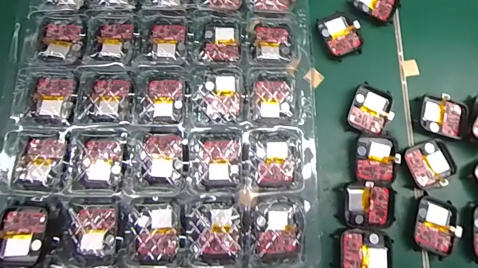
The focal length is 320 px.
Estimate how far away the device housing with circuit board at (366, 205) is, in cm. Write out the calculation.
Opposite edges: (344, 205), (394, 205)
Actual size: about 4.2 cm
Size in pixels = 394 - 344 = 50 px
Distance = focal length * actual size / size in pixels = 320 * 4.2 / 50 = 26.9 cm
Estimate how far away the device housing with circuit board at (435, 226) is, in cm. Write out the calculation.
Opposite edges: (439, 200), (439, 258)
Actual size: about 4.9 cm
Size in pixels = 258 - 200 = 58 px
Distance = focal length * actual size / size in pixels = 320 * 4.9 / 58 = 27.0 cm
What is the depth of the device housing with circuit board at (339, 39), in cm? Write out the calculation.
Opposite edges: (333, 14), (349, 55)
Actual size: about 4.3 cm
Size in pixels = sqrt((349 - 333)^2 + (55 - 14)^2) = 44 px
Distance = focal length * actual size / size in pixels = 320 * 4.3 / 44 = 31.3 cm
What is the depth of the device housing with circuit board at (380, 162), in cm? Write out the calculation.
Opposite edges: (377, 135), (377, 183)
Actual size: about 4.2 cm
Size in pixels = 183 - 135 = 48 px
Distance = focal length * actual size / size in pixels = 320 * 4.2 / 48 = 28.0 cm
